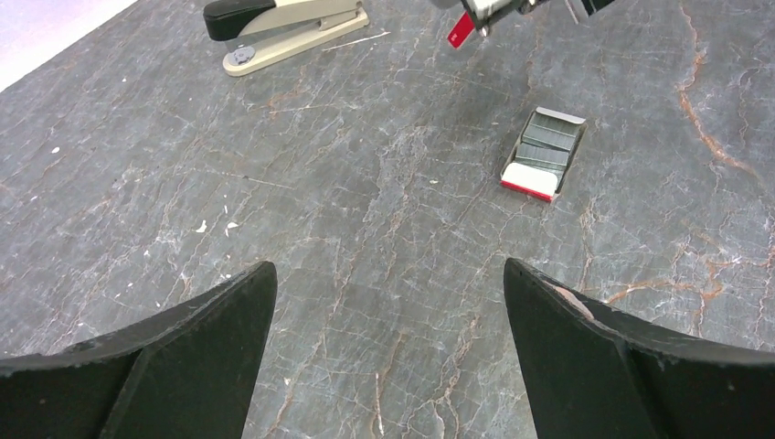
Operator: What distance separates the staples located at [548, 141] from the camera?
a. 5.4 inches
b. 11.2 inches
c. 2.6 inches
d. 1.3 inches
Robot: b
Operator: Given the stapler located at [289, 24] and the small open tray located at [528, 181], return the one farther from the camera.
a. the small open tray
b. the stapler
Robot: b
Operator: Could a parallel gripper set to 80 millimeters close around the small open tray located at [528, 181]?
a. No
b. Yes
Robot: b
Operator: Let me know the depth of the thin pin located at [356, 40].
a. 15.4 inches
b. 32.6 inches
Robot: a
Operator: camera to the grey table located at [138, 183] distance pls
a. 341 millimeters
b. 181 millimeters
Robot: a
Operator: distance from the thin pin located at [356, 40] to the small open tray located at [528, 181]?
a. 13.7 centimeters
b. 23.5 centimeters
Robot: b
